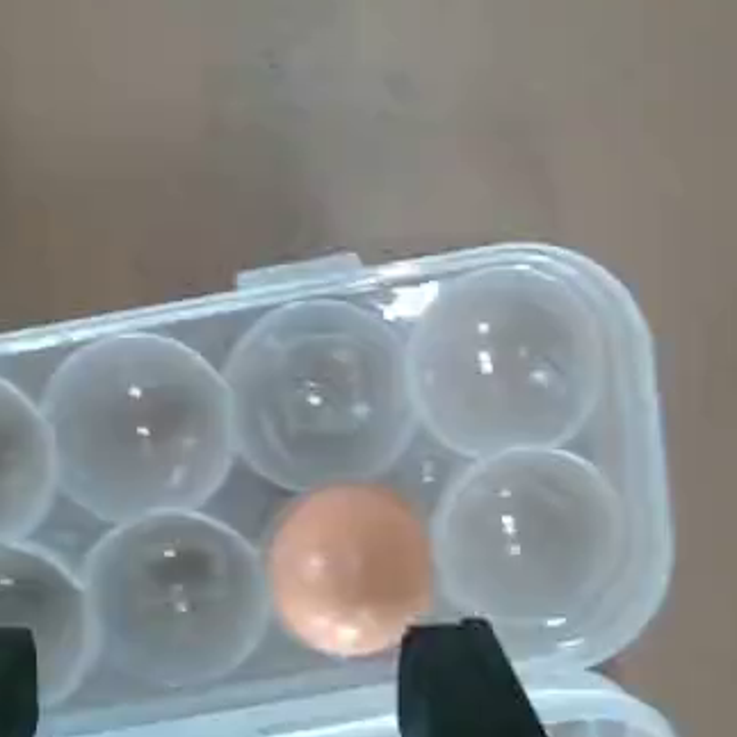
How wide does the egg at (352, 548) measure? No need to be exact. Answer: ~4 cm.
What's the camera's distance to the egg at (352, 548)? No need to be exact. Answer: ~21 cm.
